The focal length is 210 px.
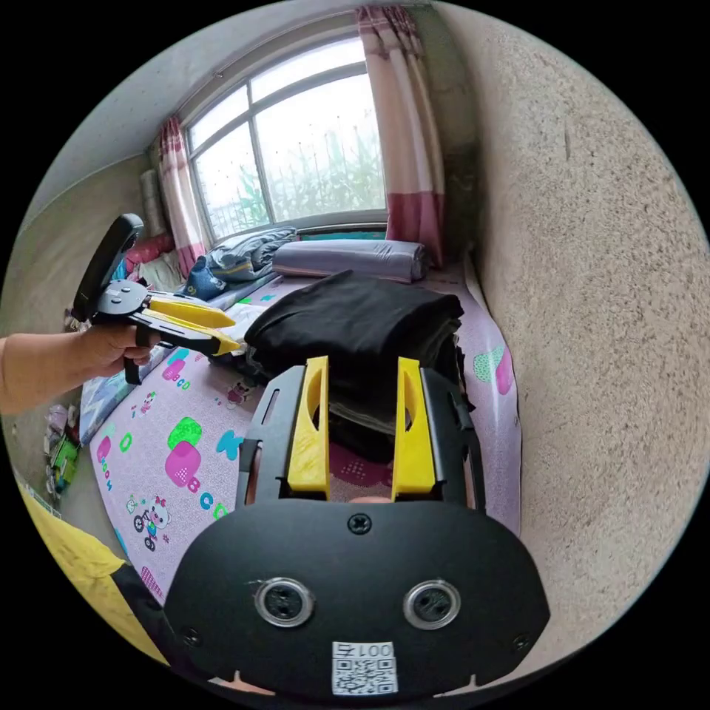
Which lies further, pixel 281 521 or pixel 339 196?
pixel 339 196

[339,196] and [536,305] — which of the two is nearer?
[536,305]

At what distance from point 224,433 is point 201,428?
92 millimetres

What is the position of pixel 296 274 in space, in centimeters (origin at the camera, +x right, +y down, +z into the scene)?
(-37.5, -53.1, 117.5)

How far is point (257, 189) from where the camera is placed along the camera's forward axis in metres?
1.379

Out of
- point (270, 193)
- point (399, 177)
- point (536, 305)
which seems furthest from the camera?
point (270, 193)

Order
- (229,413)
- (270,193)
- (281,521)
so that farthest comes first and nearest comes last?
(270,193), (229,413), (281,521)

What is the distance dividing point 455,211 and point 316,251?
2.896 feet

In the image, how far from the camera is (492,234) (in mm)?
646

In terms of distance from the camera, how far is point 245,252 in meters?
1.055

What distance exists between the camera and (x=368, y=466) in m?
0.383

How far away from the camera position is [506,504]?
0.837 feet

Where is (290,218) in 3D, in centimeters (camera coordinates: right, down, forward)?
(-59.0, -125.7, 151.6)

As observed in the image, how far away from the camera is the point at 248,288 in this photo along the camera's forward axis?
112.7 cm

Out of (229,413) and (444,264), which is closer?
(229,413)

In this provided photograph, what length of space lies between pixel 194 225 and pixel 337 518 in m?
2.857

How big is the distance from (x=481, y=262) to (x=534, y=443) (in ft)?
3.094

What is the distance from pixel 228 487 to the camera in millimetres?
355

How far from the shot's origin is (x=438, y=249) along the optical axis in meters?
1.003

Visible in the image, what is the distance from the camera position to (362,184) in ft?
3.789

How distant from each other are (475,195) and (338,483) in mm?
1508

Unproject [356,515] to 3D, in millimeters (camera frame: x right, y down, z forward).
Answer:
(0, 41, 46)

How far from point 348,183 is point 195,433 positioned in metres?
1.701
